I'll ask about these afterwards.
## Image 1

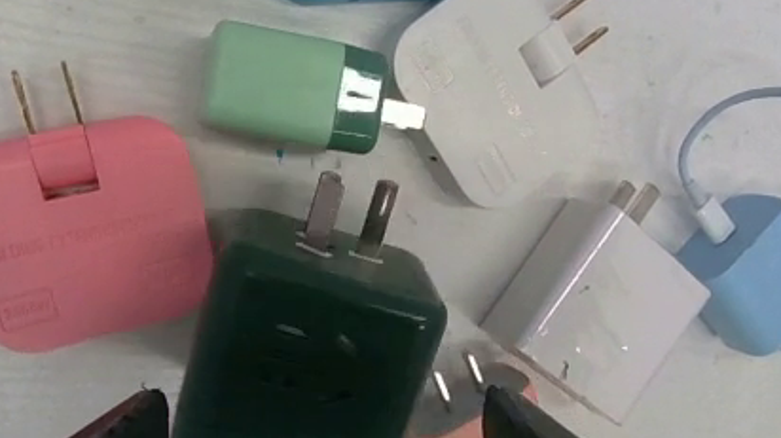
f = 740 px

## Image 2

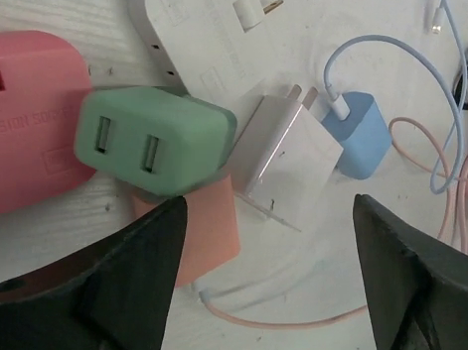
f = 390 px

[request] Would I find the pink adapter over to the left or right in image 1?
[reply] left
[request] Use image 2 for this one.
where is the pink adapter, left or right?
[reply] left
